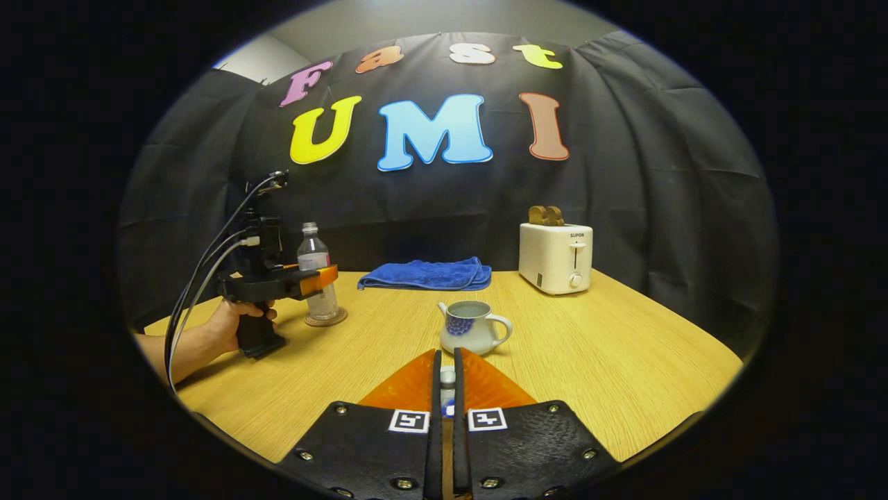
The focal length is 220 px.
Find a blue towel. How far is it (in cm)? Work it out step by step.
Location: (417, 275)
Edges: (370, 273), (491, 273)
Apparent size = 491 − 370 = 121 px
Real size ≈ 33.5 cm
Distance from the camera = focal length × real size ÷ apparent size = 220 × 33.5 ÷ 121 = 60.9 cm
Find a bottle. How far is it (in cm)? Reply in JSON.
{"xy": [313, 254], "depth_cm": 33.2}
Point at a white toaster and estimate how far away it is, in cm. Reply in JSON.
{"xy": [556, 245], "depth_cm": 41.6}
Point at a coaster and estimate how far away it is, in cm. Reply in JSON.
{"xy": [340, 317], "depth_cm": 36.9}
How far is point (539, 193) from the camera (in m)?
0.62
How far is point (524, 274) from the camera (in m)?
0.58
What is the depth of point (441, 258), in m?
0.69
